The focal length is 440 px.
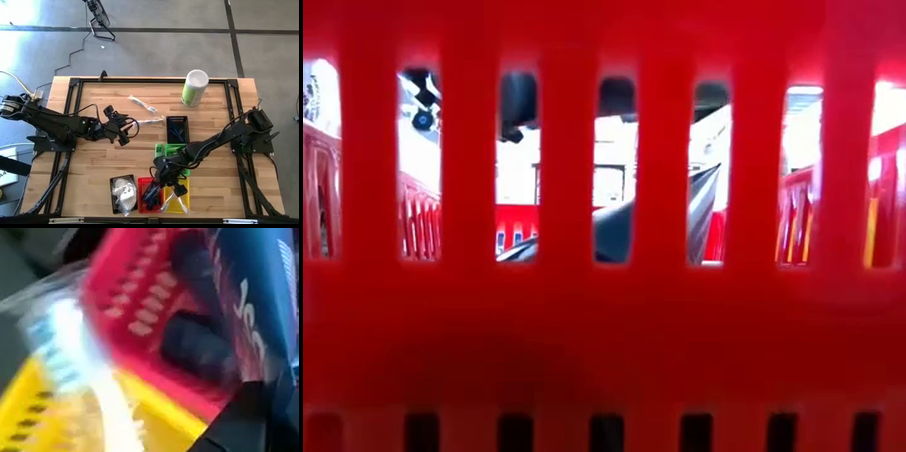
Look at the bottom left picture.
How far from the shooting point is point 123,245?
19.5 centimetres

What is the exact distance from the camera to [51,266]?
0.686 ft

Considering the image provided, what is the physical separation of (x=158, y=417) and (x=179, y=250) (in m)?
0.086

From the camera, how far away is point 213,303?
0.603 ft

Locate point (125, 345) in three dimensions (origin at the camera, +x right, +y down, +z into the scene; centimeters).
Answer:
(-1.0, 0.2, 20.4)

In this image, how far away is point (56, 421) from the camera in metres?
0.206

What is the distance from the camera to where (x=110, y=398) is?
16.9 centimetres

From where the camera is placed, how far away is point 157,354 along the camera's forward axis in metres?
0.214

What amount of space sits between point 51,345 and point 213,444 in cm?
10.7

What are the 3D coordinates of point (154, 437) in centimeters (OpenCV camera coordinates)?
(0.3, 3.7, 17.2)

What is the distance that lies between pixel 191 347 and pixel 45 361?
5.9 cm

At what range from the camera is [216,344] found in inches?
7.17

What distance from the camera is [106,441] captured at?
0.168m

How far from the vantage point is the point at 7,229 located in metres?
0.659

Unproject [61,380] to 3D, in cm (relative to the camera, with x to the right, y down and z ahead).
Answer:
(-3.0, 1.4, 16.6)
